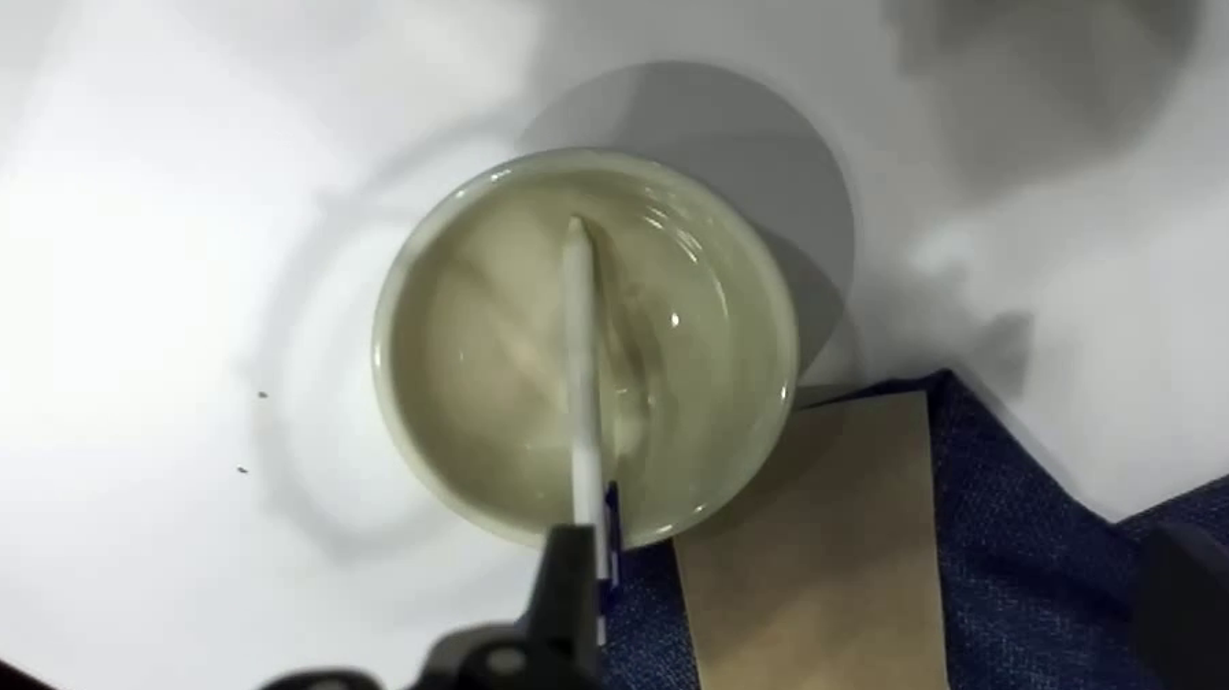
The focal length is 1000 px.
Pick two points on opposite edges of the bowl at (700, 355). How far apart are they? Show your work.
True span ~ 12.6 cm
Opposite edges: (373, 341), (797, 353)
Apparent span = sqrt((797 - 373)**2 + (353 - 341)**2) = 424 px
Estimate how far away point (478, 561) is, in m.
0.395
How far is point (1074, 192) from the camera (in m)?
0.369
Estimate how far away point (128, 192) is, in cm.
32.2
